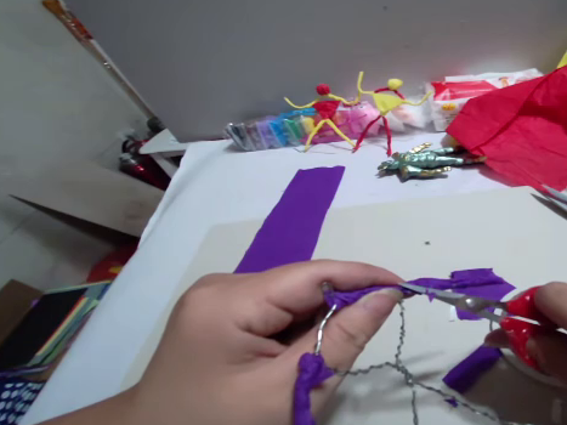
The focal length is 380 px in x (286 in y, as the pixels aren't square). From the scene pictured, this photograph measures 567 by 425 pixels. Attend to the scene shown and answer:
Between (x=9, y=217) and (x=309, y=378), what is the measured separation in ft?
5.085

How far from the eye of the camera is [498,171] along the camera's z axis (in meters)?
0.369

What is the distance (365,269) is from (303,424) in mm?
67

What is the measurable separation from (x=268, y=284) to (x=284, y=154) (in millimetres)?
463

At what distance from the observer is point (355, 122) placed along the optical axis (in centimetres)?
54.1

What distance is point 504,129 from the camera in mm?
388

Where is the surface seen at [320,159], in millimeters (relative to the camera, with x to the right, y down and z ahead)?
(53, -101, 537)

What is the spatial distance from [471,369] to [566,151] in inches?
12.69

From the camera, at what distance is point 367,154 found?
515 mm

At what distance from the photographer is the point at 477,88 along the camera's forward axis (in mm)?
449

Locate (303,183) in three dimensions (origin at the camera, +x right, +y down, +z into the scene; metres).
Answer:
(0.026, -0.050, 0.490)

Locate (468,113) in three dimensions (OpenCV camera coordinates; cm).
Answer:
(23.5, -17.2, 43.7)

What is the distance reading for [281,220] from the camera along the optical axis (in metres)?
0.429

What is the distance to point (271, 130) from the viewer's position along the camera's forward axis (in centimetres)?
58.8

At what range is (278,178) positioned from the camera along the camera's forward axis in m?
0.519

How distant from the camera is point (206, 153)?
0.671 metres

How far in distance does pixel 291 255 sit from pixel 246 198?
150mm
